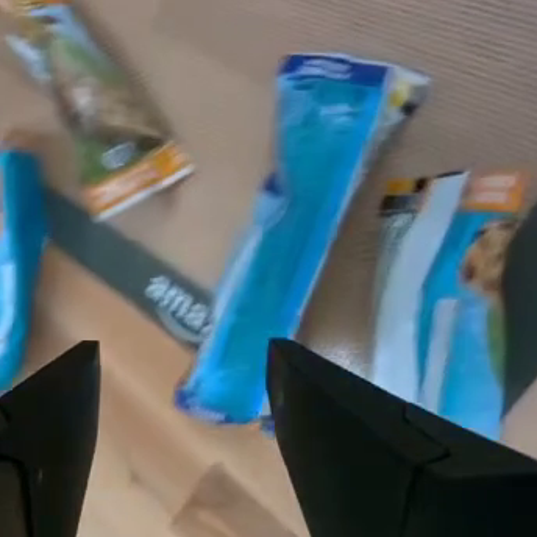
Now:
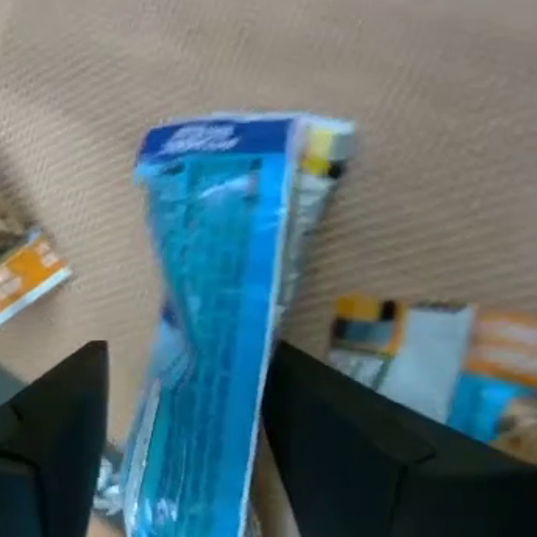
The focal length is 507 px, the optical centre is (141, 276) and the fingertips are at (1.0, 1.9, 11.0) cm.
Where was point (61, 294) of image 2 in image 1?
[182, 185]
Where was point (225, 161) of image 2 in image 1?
[341, 87]
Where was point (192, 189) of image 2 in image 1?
[314, 102]
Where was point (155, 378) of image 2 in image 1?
[256, 226]
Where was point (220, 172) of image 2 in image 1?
[336, 94]
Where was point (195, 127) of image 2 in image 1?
[323, 60]
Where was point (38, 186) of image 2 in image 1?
[176, 107]
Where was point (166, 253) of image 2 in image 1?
[286, 141]
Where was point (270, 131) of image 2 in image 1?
[374, 72]
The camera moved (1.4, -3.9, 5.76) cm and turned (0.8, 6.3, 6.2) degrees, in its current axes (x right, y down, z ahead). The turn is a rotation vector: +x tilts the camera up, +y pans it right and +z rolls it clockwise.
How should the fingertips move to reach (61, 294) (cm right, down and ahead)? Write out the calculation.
Match in image 1: (182, 185)
Lens distortion: small
Without the rotation = (182, 185) rotated by (-0.8, -6.3, -6.2) degrees = (117, 192)
Parallax in y = 192 − 294 = -102 px
Pixels from centre = 192 − 276 = -84 px
Depth = (focal length × move down − pixels from centre × move ahead) / parallax = (507 × (-3.9) − (-84) × 5.76) / (-102) = (-1977.3 − (-483.84)) / (-102) = -1493.46 / (-102) = 14.6 cm
Right of the camera = (x − centre x) × depth / focal length = (61 − 141) × 14.6 / 507 = -2.3 cm
Down from the camera = (y − centre y) × depth / focal length = (294 − 276) × 14.6 / 507 = 0.5 cm
From the fingertips = (right, down, depth) − fingertips = (-2.3, 0.5, 14.6) − (1.0, 1.9, 11.0) = (-3.3, -1.4, 3.6) cm
Between the fingers? no
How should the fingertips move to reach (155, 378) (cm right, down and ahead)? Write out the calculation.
Match in image 1: (256, 226)
Lens distortion: small
Without the rotation = (256, 226) rotated by (-0.8, -6.3, -6.2) degrees = (193, 225)
Parallax in y = 225 − 378 = -153 px
Pixels from centre = 225 − 276 = -51 px
Depth = (focal length × move down − pixels from centre × move ahead) / parallax = (507 × (-3.9) − (-51) × 5.76) / (-153) = (-1977.3 − (-293.76)) / (-153) = -1683.54 / (-153) = 11.0 cm
Right of the camera = (x − centre x) × depth / focal length = (155 − 141) × 11.0 / 507 = 0.3 cm
Down from the camera = (y − centre y) × depth / focal length = (378 − 276) × 11.0 / 507 = 2.2 cm
From the fingertips = (right, down, depth) − fingertips = (0.3, 2.2, 11.0) − (1.0, 1.9, 11.0) = (-0.7, 0.3, 0.0) cm
Between the fingers? yes
